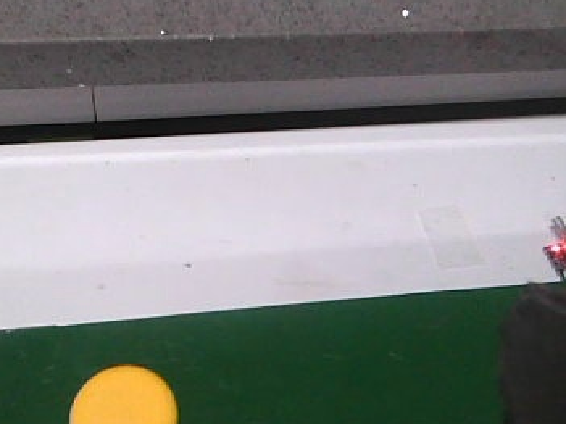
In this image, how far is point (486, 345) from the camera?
40.2cm

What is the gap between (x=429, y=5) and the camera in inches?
20.30

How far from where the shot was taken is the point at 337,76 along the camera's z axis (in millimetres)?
522

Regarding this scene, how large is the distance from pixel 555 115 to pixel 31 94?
1.246 feet

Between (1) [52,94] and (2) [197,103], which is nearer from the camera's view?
(1) [52,94]

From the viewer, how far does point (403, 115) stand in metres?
0.586

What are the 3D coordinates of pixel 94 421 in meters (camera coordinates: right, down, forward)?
(-0.062, 0.069, 0.264)

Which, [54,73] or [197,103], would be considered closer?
[54,73]

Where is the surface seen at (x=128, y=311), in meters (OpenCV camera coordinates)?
(-0.090, 0.058, 0.462)

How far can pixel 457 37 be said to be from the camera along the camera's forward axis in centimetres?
51.0

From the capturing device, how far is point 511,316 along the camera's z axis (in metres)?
0.107

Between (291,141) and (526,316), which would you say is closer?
(526,316)

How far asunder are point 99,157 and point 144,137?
0.115 feet

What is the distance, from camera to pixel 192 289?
476 millimetres

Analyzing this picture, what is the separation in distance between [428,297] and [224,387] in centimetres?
11.5

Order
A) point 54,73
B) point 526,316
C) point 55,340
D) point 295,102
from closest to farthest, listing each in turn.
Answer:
point 526,316 < point 55,340 < point 54,73 < point 295,102

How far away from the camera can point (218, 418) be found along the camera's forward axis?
364 mm

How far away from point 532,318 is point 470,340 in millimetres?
311

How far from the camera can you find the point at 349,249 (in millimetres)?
508

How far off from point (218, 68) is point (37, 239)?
6.12 inches

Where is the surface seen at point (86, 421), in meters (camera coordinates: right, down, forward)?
(-0.065, 0.069, 0.264)

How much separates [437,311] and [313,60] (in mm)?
186

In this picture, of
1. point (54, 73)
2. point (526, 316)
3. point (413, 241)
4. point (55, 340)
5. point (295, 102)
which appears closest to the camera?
point (526, 316)
